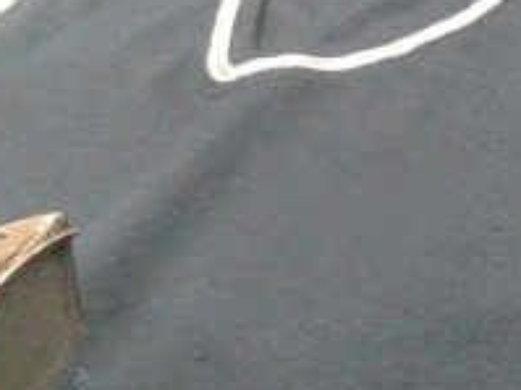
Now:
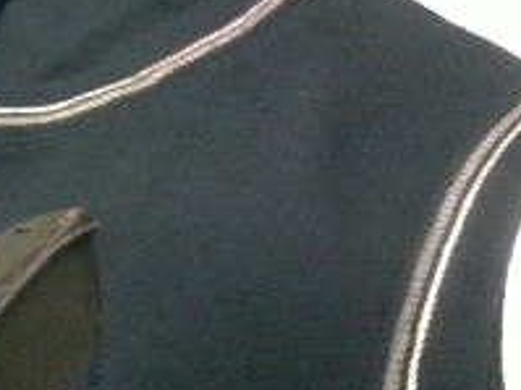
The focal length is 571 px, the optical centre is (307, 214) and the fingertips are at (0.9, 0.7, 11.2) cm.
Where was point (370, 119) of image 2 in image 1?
out of view
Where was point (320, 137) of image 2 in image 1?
out of view
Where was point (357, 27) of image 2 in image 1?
out of view
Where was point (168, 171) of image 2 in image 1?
[435, 104]
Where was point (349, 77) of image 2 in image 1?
out of view
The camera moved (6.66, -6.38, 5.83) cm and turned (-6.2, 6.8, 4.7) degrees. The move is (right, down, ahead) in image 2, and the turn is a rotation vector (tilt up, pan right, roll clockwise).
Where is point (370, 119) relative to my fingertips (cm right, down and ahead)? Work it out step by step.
Match in image 1: out of view, so can't triangulate
Depth by eye ≈ 20.0 cm
Right of the camera = (x − centre x) × depth ÷ focal length = (370 − 307) × 20.0 ÷ 571 = 2.2 cm
Down from the camera = (y − centre y) × depth ÷ focal length = (119 − 214) × 20.0 ÷ 571 = -3.3 cm
From the fingertips = (right, down, depth) − fingertips = (2.2, -3.3, 20.0) − (0.9, 0.7, 11.2) = (1.3, -4.0, 8.8) cm
Between the fingers? no
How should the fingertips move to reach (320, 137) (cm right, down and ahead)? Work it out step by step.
Match in image 1: out of view, so can't triangulate
Depth by eye ≈ 19.5 cm
Right of the camera = (x − centre x) × depth ÷ focal length = (320 − 307) × 19.5 ÷ 571 = 0.4 cm
Down from the camera = (y − centre y) × depth ÷ focal length = (137 − 214) × 19.5 ÷ 571 = -2.6 cm
From the fingertips = (right, down, depth) − fingertips = (0.4, -2.6, 19.5) − (0.9, 0.7, 11.2) = (-0.5, -3.3, 8.3) cm
Between the fingers? no
